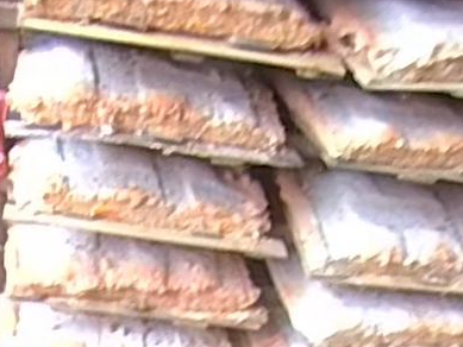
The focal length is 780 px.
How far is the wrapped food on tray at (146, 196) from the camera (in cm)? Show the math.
Opposite edges: (9, 175), (270, 213)
Actual span ~ 22.6 cm
Span in the image = sqrt((270 - 9)**2 + (213 - 175)**2) = 264 px
Depth = focal length * actual span / span in the image = 780 * 22.6 / 264 = 66.8 cm
